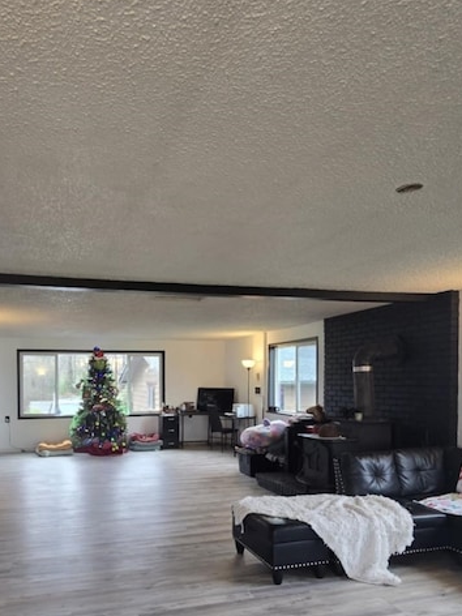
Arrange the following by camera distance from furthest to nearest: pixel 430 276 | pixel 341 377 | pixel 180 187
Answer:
pixel 341 377
pixel 430 276
pixel 180 187

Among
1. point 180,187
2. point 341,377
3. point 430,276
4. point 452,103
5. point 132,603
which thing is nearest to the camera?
point 452,103

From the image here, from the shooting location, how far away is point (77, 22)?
121cm

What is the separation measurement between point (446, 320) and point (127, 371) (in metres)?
6.65

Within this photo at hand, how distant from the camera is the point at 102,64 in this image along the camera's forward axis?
1.37 m

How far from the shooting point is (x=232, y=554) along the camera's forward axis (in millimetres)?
3686

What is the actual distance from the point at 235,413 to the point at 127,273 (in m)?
6.05

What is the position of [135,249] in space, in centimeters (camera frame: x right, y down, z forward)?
(-68, -37, 325)

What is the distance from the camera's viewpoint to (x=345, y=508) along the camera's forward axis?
143 inches

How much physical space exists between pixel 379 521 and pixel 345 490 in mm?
682

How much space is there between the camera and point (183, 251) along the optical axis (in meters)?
3.32

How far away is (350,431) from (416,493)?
124 cm

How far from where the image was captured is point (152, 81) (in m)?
1.47

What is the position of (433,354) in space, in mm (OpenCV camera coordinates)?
(2177, 579, 5439)

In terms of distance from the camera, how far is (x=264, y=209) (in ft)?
8.61

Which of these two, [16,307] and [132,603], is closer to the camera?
[132,603]

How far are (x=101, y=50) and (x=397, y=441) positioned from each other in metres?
5.49

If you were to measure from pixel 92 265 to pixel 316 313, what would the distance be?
407 cm

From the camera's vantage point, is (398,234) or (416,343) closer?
(398,234)

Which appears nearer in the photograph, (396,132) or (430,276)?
(396,132)

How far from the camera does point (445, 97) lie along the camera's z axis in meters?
1.69

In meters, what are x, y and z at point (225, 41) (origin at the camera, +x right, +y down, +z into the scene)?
(-0.03, -0.66, 1.33)

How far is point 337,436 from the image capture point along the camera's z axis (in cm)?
552
